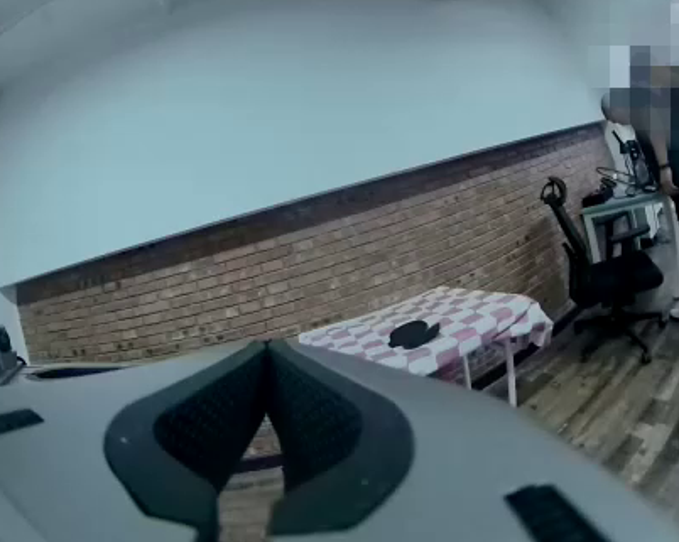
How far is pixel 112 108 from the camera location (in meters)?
0.91

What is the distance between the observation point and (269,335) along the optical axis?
4.278 ft

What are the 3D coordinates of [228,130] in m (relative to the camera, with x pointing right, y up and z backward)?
(-0.547, 0.711, -1.085)

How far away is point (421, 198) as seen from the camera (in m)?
1.46

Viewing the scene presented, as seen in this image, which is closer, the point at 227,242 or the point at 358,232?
the point at 227,242

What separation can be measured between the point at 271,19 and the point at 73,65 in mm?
1505

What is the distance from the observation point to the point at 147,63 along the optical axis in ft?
3.07

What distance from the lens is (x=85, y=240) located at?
943 millimetres

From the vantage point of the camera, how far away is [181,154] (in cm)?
103.7

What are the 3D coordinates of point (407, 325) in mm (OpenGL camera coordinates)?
(256, -203, -990)

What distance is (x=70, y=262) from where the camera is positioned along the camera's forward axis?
92.7 centimetres

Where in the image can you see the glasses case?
(411, 335)

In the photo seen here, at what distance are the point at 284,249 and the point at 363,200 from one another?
1.682 ft

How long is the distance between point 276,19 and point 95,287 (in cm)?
205.3

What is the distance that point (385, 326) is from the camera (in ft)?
3.79

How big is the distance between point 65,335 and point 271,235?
1478 mm
